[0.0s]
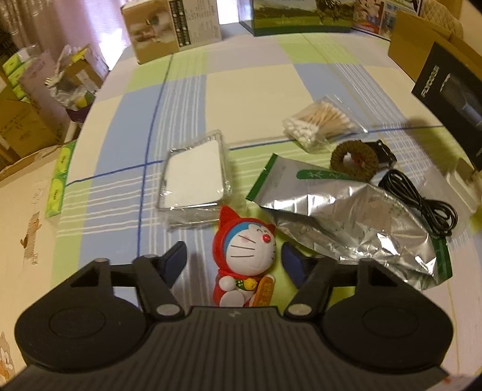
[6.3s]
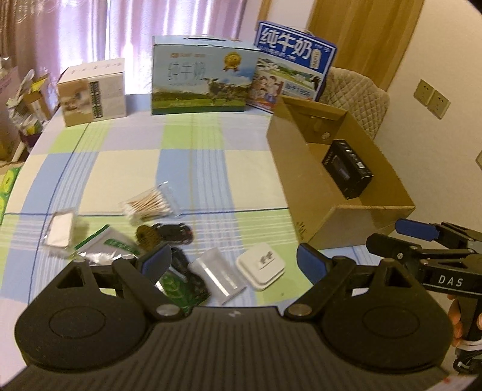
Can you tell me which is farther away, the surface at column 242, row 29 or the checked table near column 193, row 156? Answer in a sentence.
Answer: Between the surface at column 242, row 29 and the checked table near column 193, row 156, the one lying at greater depth is the surface at column 242, row 29.
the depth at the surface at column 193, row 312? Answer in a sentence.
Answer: The depth at the surface at column 193, row 312 is 2.3 inches.
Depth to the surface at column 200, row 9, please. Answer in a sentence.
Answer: The distance from the camera to the surface at column 200, row 9 comes out to 40.4 inches.
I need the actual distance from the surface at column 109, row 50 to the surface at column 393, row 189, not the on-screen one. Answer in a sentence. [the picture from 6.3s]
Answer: The straight-line distance between the surface at column 109, row 50 and the surface at column 393, row 189 is 63.2 inches.
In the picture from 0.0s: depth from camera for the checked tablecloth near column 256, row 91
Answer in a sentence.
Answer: The z-distance from the camera to the checked tablecloth near column 256, row 91 is 11.6 inches.
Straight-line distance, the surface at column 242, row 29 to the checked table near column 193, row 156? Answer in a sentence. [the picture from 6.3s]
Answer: A string stretched from the surface at column 242, row 29 to the checked table near column 193, row 156 would measure 45.4 inches.
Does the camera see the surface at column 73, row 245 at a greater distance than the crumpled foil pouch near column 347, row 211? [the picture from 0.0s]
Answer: Yes
